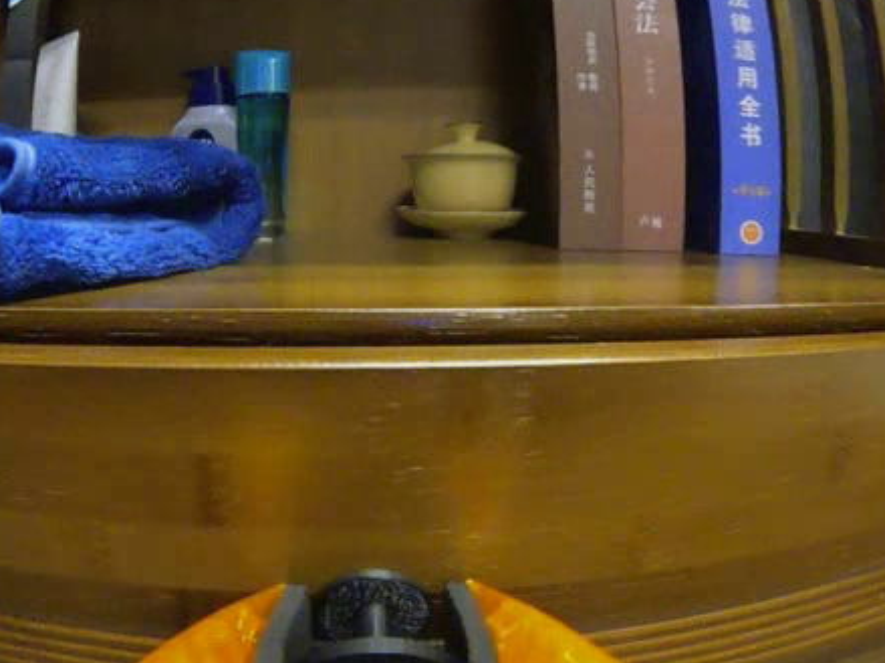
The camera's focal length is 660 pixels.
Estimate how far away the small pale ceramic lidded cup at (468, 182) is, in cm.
41.9
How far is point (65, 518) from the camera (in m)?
0.145
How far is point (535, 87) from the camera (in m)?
0.416
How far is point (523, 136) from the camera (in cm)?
47.6
